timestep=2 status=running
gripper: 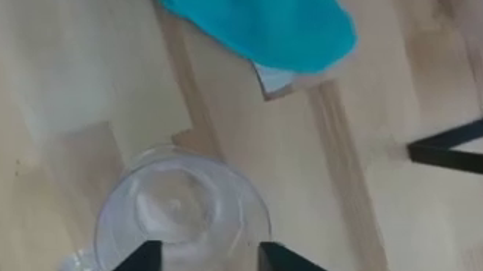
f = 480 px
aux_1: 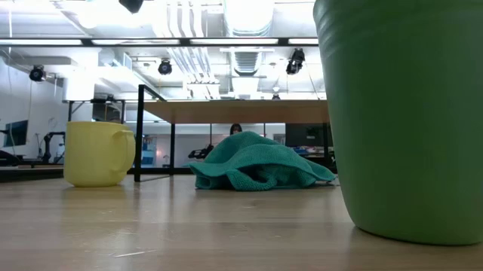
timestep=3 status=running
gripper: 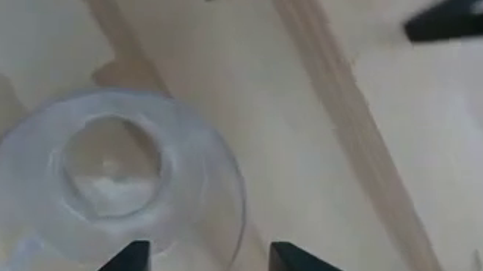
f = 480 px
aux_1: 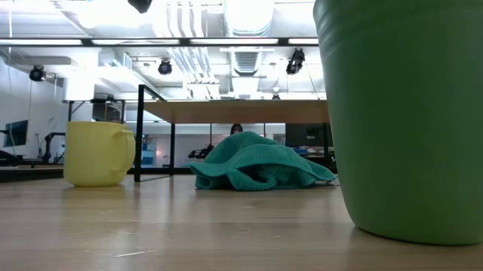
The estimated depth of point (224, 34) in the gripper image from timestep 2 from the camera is 260 mm.
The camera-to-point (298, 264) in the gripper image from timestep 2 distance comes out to 92 mm.
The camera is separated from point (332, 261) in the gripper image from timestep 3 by 237 mm.
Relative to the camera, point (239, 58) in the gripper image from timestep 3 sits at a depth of 212 mm.
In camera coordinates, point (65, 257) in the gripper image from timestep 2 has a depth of 260 mm.
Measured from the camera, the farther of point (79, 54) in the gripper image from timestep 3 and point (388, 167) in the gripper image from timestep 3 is point (388, 167) in the gripper image from timestep 3.
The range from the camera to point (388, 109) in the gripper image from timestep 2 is 296 mm.
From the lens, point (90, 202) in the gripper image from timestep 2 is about 262 mm away.
